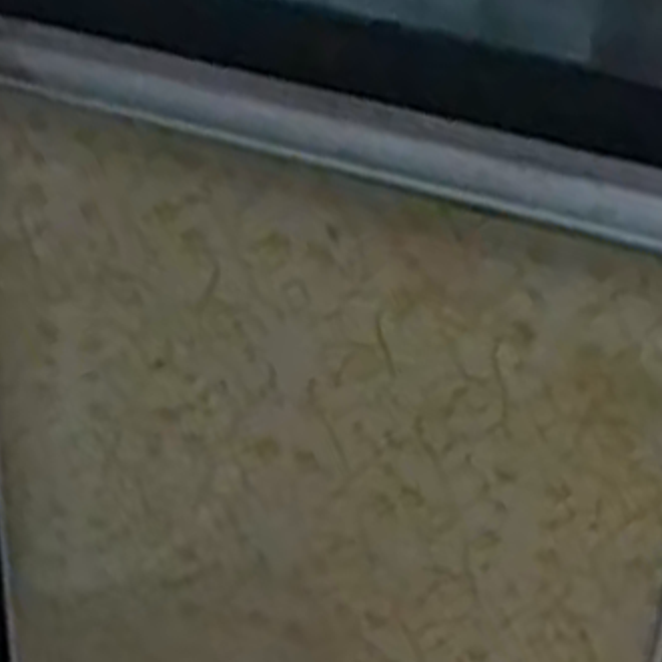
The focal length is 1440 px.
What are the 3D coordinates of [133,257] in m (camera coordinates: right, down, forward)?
(-0.104, -0.038, 0.778)

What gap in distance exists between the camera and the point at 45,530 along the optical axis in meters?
0.86

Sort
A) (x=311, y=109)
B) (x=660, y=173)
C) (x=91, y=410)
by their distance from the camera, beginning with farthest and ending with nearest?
(x=91, y=410), (x=311, y=109), (x=660, y=173)

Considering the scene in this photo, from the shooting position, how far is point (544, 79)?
587 mm

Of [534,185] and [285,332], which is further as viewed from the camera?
[285,332]

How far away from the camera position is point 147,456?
2.620 ft

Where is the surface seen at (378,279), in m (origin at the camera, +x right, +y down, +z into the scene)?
(0.023, -0.024, 0.690)

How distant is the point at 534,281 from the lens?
0.65 m

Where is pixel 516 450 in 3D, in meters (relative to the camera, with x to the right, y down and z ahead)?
(0.090, 0.058, 0.692)

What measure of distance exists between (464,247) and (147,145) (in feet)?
0.59

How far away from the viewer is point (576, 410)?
2.171 ft

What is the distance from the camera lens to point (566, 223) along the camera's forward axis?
62.0cm

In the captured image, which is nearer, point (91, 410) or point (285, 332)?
point (285, 332)

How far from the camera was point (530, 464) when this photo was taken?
27.13 inches

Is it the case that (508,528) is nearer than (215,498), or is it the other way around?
(508,528)

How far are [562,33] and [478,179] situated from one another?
7.18 inches

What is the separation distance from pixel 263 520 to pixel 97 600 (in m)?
0.16

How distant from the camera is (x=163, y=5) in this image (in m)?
0.69

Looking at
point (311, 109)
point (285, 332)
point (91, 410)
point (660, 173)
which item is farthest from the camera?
point (91, 410)

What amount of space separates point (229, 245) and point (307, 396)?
0.09m

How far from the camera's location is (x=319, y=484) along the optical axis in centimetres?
76.2

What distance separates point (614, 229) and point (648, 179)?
0.03m

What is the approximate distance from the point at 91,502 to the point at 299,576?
13.4 centimetres
